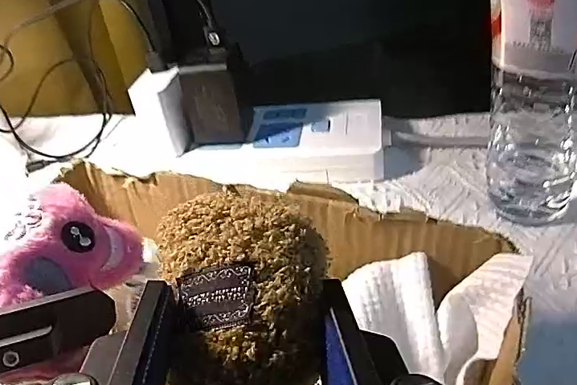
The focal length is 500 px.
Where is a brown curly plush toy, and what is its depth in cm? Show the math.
Position in the image: (246, 263)
Endpoints: (181, 319), (318, 318)
Apparent size = √((318 - 181)² + (319 - 318)²) = 137 px
Physical size ≈ 3.2 cm
Depth = focal length · physical size / apparent size = 500 · 3.2 / 137 = 11.7 cm
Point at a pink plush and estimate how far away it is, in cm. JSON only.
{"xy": [58, 245], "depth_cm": 15.7}
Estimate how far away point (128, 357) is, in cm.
8.9
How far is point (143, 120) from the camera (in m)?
0.362
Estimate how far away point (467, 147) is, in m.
0.352
